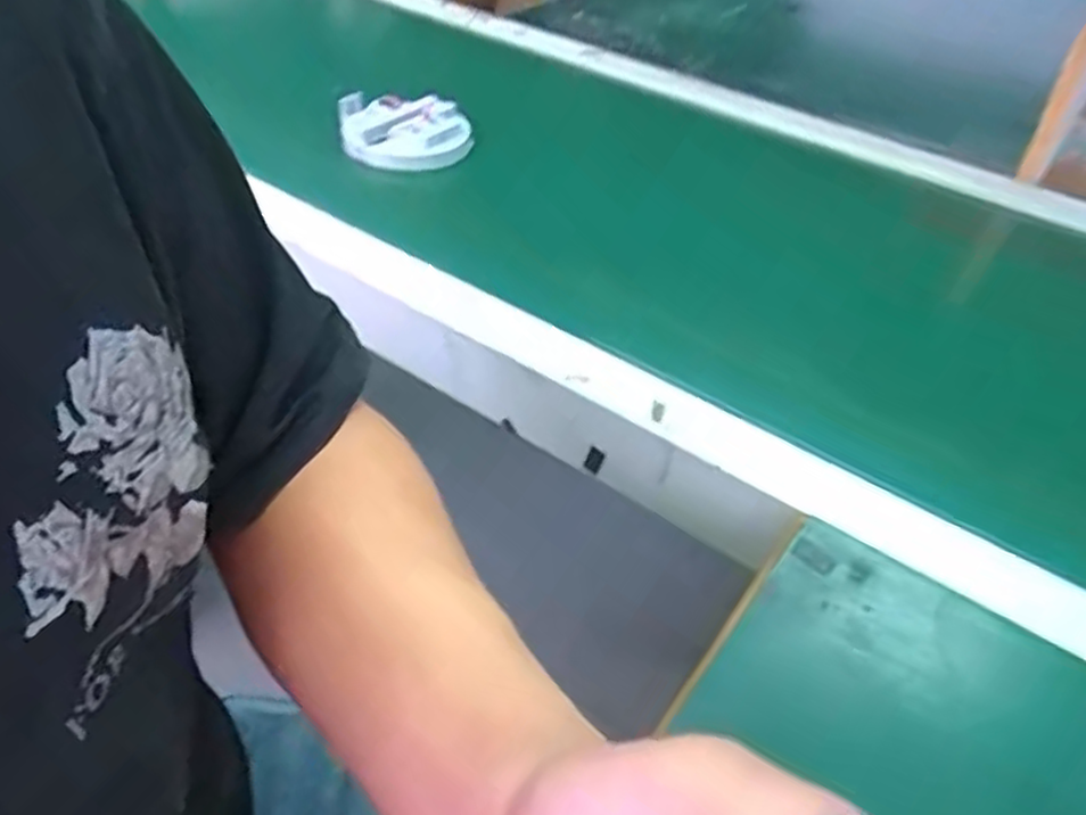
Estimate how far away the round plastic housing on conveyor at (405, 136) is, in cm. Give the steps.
Endpoints: (339, 132), (473, 136)
Real size ≈ 11.1 cm
Size in pixels = √((473 − 339)² + (136 − 132)²) = 134 px
Focal length ≈ 790 px
Depth = focal length × real size / size in pixels = 790 × 11.1 / 134 = 65.4 cm
